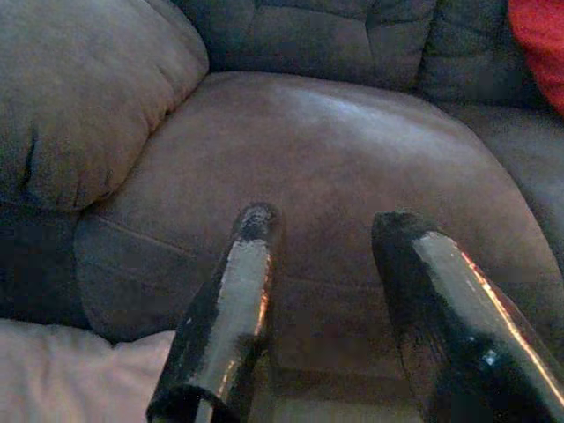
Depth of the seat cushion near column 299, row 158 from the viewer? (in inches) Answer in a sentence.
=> From the lens, the seat cushion near column 299, row 158 is about 16 in away.
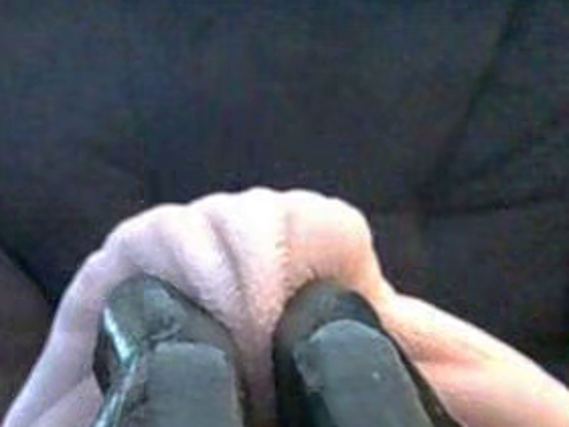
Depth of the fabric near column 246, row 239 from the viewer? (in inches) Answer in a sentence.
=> From the lens, the fabric near column 246, row 239 is about 4 in away.
